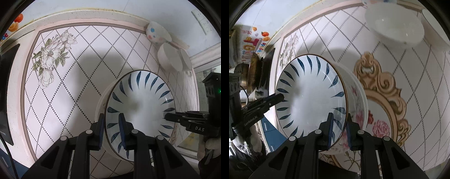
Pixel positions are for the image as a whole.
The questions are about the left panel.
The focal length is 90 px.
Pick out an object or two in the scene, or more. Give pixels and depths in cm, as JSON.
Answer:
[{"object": "plate", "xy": [139, 104], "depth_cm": 16.8}]

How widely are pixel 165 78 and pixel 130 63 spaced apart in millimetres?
149

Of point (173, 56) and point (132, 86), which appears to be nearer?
point (132, 86)

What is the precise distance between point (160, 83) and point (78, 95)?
0.192 metres

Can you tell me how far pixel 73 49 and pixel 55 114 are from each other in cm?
17.5

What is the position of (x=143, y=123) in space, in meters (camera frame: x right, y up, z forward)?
(0.069, -0.066, 0.164)

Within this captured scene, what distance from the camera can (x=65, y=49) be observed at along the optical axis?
0.190 m

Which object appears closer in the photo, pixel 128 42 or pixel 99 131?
pixel 99 131

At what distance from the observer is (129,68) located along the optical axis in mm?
226

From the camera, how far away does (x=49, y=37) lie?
17.9 centimetres

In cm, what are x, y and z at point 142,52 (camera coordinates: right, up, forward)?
(10.8, 14.0, 25.2)

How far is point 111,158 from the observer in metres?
0.174

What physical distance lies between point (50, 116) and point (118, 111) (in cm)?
15.8

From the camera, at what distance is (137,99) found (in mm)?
167

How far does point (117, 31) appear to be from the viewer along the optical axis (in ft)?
0.798

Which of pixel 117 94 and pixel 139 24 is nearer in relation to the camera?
pixel 117 94

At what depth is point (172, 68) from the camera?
0.708ft

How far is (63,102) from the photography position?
0.563 ft
